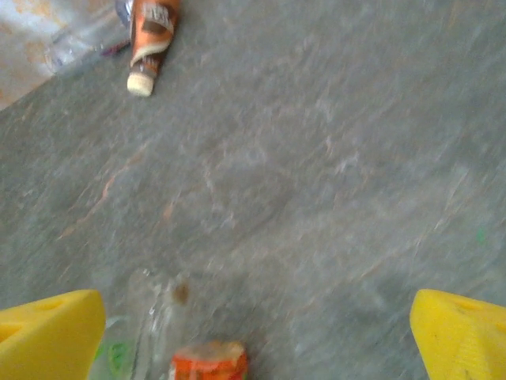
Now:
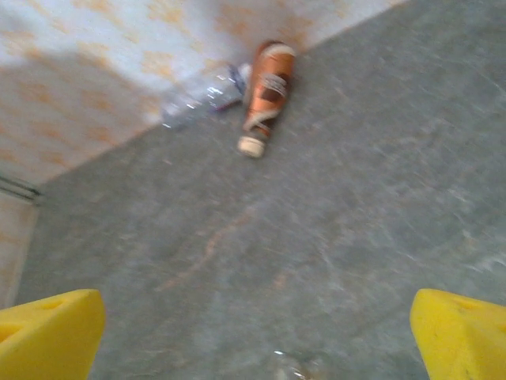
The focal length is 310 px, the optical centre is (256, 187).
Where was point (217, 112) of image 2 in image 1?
[111, 54]
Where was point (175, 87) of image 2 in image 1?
[62, 29]
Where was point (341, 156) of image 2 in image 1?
[225, 84]
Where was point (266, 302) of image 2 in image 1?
[155, 232]
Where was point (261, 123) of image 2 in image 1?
[145, 57]
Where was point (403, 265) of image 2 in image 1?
[274, 178]
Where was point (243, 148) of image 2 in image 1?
[131, 86]
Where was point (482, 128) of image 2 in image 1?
[346, 41]
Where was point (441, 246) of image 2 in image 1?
[307, 156]
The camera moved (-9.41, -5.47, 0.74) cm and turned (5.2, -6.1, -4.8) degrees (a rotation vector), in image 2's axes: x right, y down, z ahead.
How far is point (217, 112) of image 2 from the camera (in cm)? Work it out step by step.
Same point in image 1: (111, 54)
Lens distortion: small
Corrected for the turn = (111, 54) rotated by (-5.2, 6.1, 4.8) degrees = (163, 81)
Disparity in x = 163 - 217 = -54 px
Pixels from centre = 163 - 256 = -93 px
Depth = (focal length * move right - pixels from centre * move ahead) / disparity = (310 * (-9.41) - (-93) * 0.74) / (-54) = (-2917.1 - (-68.82)) / (-54) = -2848.28 / (-54) = 52.7 cm
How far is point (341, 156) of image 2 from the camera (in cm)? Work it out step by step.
Same point in image 1: (225, 84)
Lens distortion: small
Corrected for the turn = (225, 84) rotated by (-5.2, 6.1, 4.8) degrees = (266, 114)
Disparity in x = 266 - 341 = -75 px
Pixels from centre = 266 - 256 = 10 px
Depth = (focal length * move right - pixels from centre * move ahead) / disparity = (310 * (-9.41) - 10 * 0.74) / (-75) = (-2917.1 - 7.4) / (-75) = -2924.5 / (-75) = 39.0 cm
